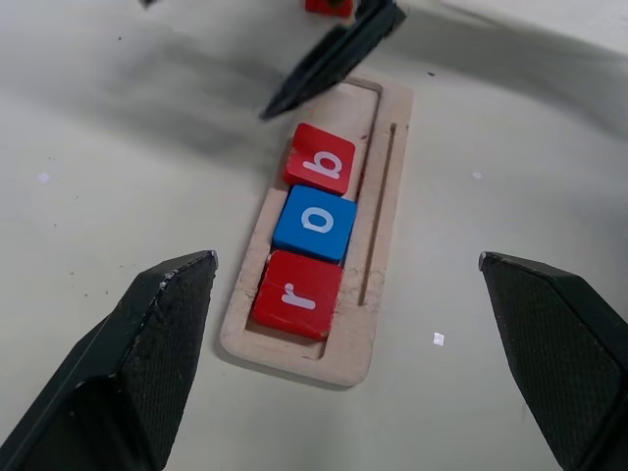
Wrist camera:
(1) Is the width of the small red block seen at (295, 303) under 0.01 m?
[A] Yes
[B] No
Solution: B
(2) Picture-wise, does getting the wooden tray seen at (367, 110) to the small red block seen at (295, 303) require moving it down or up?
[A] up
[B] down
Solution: B
